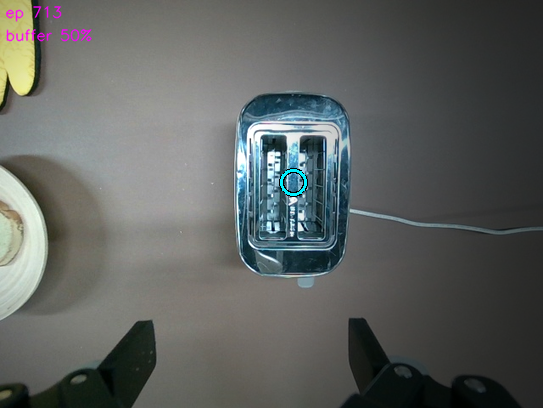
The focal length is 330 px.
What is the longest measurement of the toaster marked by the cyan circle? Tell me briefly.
Maybe 0.244 m.
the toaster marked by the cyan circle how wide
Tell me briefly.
Approximately 0.155 m.
